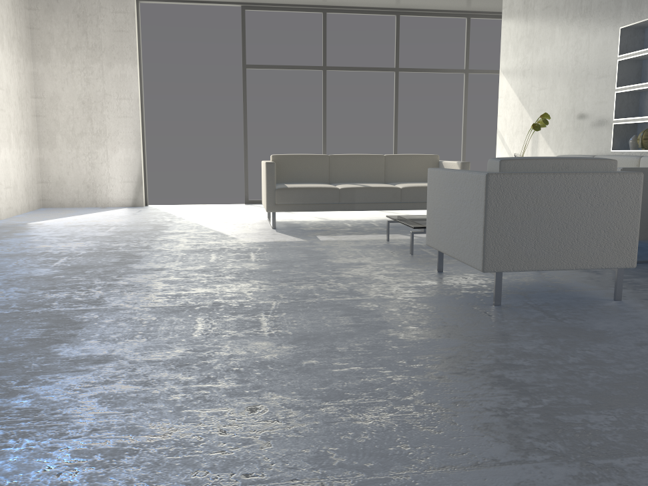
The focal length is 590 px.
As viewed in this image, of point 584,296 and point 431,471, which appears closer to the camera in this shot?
point 431,471

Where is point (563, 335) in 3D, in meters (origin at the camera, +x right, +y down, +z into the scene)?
(0.90, 0.35, 2.23)

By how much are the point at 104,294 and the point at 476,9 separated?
21.4 ft

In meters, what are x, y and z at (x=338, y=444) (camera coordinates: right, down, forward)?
(0.03, 0.48, 1.40)

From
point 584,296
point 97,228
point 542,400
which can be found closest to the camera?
point 542,400

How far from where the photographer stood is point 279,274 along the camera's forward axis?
332 cm

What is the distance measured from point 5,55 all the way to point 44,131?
3.72ft

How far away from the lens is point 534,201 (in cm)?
259

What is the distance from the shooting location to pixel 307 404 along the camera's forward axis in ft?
5.33

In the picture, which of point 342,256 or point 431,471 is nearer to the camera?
point 431,471

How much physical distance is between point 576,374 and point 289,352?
92cm

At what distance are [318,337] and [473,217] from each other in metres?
0.97

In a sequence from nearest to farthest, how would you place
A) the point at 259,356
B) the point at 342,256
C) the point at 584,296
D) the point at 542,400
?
the point at 542,400, the point at 259,356, the point at 584,296, the point at 342,256

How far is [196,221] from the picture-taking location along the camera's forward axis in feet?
19.0

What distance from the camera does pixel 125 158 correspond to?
725cm

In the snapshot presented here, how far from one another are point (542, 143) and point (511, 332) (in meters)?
4.24

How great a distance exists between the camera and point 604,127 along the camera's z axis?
16.3ft

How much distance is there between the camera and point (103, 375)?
1.83m

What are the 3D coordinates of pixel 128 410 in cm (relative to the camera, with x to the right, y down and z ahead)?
(-52, 45, 159)

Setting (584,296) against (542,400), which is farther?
(584,296)

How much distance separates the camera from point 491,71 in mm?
7935

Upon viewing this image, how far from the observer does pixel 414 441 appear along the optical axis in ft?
4.65

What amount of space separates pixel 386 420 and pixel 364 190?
12.8ft
